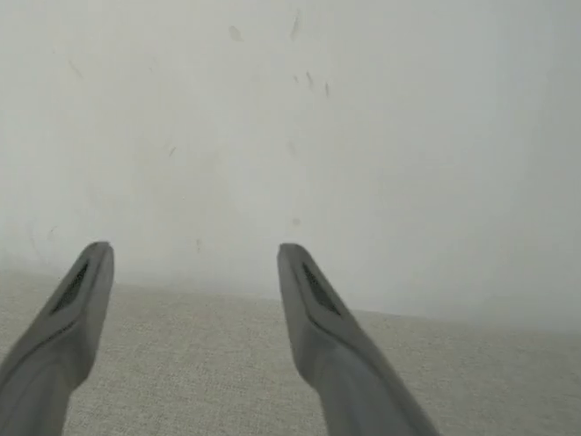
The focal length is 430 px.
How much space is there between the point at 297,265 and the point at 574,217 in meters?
0.488

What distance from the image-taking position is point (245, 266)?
566mm

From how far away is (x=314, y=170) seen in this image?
0.508 meters

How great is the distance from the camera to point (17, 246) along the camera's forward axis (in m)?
0.603

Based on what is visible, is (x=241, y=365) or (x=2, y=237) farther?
(x=2, y=237)

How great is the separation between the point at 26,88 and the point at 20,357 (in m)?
0.562

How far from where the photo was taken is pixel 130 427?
0.846 feet

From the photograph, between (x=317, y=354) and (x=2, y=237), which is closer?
(x=317, y=354)

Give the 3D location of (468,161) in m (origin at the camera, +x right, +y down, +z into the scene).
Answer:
(0.178, -0.058, 0.486)

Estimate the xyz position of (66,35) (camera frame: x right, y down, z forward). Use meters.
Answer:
(-0.265, -0.220, 0.476)

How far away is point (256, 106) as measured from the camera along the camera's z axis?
0.487 meters

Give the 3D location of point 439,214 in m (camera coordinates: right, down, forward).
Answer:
(0.158, -0.003, 0.512)

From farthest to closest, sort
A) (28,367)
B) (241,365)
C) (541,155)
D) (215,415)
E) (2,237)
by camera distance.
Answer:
(2,237) → (541,155) → (241,365) → (215,415) → (28,367)

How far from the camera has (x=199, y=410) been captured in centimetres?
27.9

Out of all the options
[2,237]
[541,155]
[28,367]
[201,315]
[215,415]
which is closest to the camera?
[28,367]

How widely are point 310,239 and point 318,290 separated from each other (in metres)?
0.445

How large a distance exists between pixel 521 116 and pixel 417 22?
13.7 centimetres

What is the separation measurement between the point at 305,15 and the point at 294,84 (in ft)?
0.220

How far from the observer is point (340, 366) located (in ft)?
0.251

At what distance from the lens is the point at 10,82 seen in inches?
19.84

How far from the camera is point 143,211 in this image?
0.554 metres

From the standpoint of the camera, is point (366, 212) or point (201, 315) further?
point (366, 212)

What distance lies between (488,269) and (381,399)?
1.650 feet
